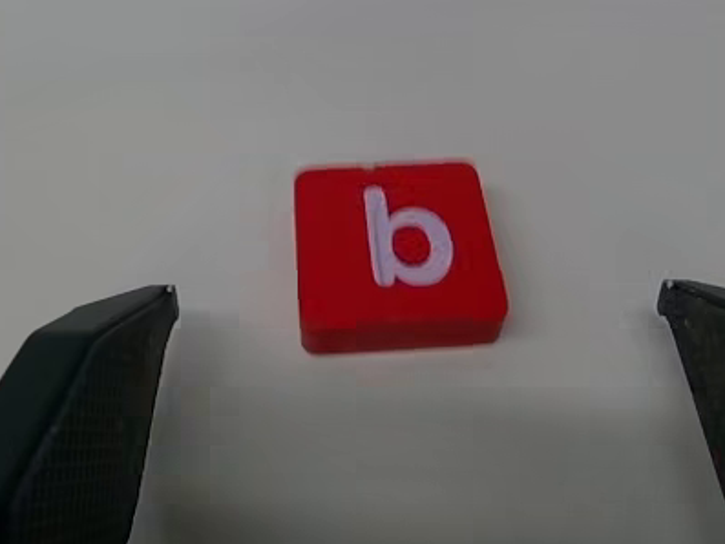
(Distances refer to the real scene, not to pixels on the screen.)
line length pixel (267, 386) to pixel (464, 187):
2 inches
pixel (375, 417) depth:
4 inches
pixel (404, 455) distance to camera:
4 inches
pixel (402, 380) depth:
4 inches
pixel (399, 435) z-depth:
4 inches
